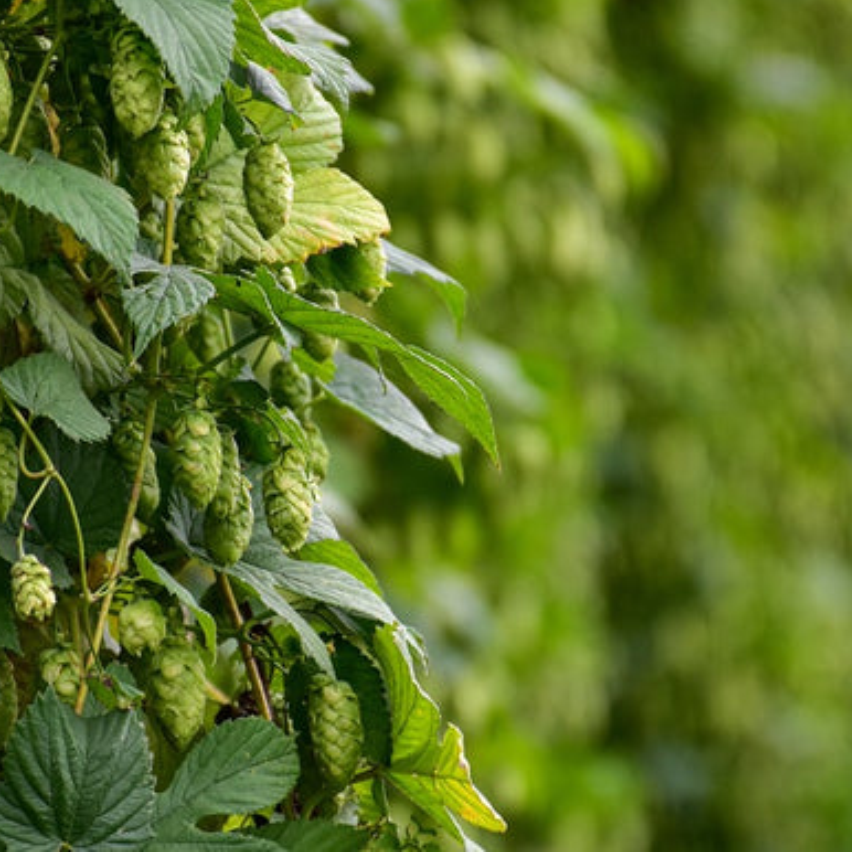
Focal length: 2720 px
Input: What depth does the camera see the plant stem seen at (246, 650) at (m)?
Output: 0.967
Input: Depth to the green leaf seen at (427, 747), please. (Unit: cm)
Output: 94.0
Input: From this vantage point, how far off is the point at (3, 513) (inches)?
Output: 35.3
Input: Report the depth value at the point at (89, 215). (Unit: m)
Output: 0.864
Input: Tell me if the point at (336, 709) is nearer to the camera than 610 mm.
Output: no
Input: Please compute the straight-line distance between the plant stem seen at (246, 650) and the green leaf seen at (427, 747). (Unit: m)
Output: 0.075
